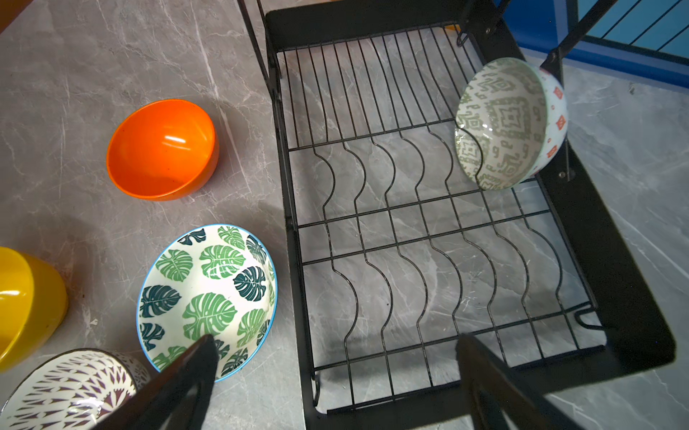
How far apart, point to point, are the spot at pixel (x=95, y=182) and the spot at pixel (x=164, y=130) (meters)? 0.117 meters
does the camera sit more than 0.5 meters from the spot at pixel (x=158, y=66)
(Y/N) N
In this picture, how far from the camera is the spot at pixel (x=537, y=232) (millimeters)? 273 millimeters
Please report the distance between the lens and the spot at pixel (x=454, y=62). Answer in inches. 13.7 inches
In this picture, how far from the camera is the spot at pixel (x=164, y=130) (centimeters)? 28.7 centimeters
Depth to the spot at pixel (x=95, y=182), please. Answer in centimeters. 30.5 centimeters
